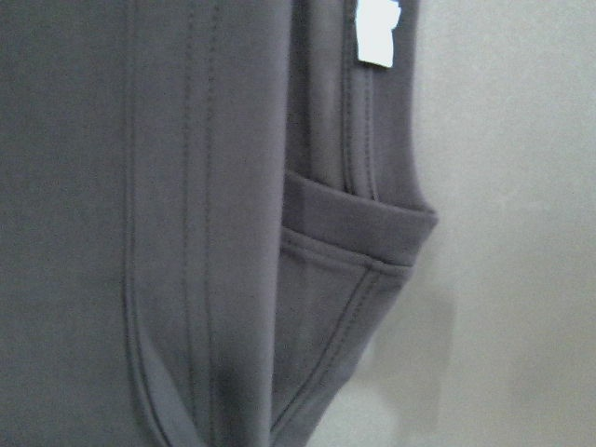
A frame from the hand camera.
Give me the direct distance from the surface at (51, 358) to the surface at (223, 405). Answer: About 0.053 m.
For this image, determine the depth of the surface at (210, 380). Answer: About 0.134 m.
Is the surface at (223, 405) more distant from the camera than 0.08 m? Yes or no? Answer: Yes.
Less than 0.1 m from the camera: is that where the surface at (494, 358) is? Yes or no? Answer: No.
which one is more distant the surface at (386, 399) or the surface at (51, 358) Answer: The surface at (386, 399).
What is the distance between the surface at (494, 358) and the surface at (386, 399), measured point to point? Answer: About 0.044 m.
